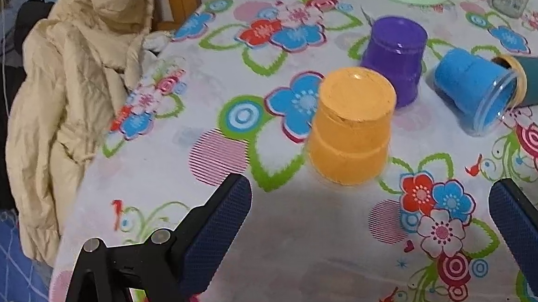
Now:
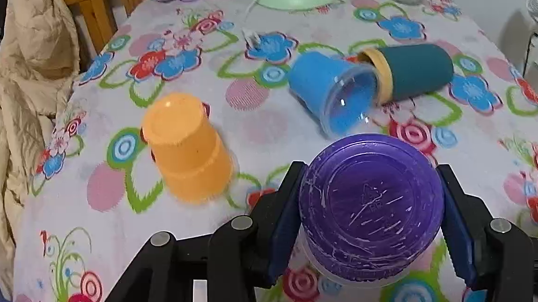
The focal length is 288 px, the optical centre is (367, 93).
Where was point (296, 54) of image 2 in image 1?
[427, 48]
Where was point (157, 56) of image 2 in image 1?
[271, 25]
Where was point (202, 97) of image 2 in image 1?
hidden
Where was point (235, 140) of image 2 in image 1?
hidden
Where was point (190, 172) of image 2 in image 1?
[365, 152]
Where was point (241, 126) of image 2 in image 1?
hidden
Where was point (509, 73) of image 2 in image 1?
out of view
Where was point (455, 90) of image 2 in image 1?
out of view
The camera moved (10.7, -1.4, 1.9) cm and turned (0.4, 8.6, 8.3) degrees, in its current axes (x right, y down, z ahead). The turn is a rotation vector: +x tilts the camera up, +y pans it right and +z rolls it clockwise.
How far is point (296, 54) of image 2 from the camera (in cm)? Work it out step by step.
Same point in image 1: (427, 48)
Lens distortion: small
Corrected for the turn = (427, 48) rotated by (-0.4, -8.6, -8.3) degrees = (376, 46)
Shift in x = 376 - 296 = 80 px
Pixels from centre = 376 - 367 = 9 px
Depth = (focal length * move right - pixels from centre * move ahead) / shift = (288 * 10.7 - 9 * 1.9) / 80 = (3081.6 - 17.1) / 80 = 3064.5 / 80 = 38.3 cm
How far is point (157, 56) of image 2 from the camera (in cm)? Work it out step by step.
Same point in image 1: (271, 25)
Lens distortion: too large to triangulate
Estimated depth: about 33.7 cm
